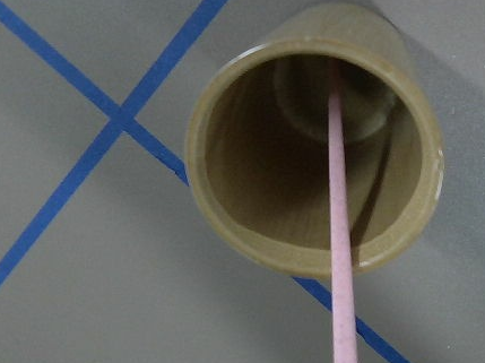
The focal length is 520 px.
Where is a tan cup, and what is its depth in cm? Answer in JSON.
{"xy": [277, 101], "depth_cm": 27.1}
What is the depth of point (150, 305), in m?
0.350
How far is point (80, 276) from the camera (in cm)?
35.0
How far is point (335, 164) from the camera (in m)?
0.197
